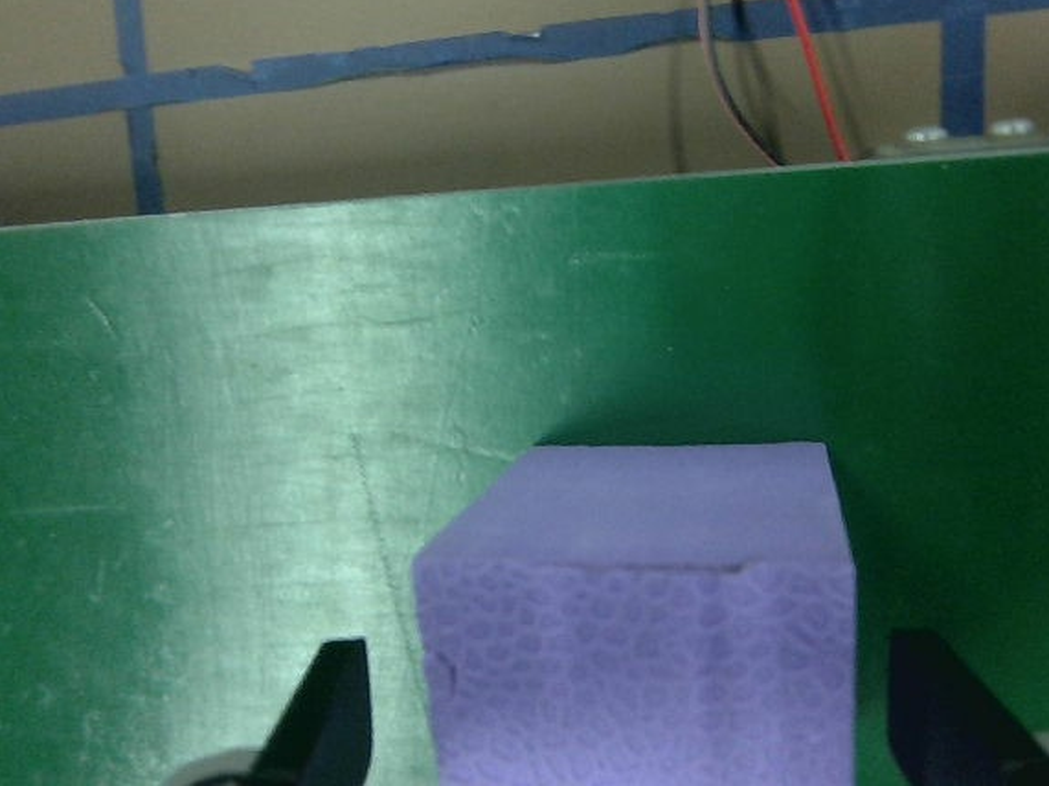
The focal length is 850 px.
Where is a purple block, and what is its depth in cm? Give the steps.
Pixel: (638, 619)
Edges: (417, 614), (857, 614)
Span in pixels = 857 − 417 = 440 px
Real span ≈ 6.4 cm
Distance from the camera = focal length × real span / span in pixels = 850 × 6.4 / 440 = 12.4 cm
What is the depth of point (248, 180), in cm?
26.3
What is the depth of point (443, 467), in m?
0.186
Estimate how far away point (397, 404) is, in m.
0.187
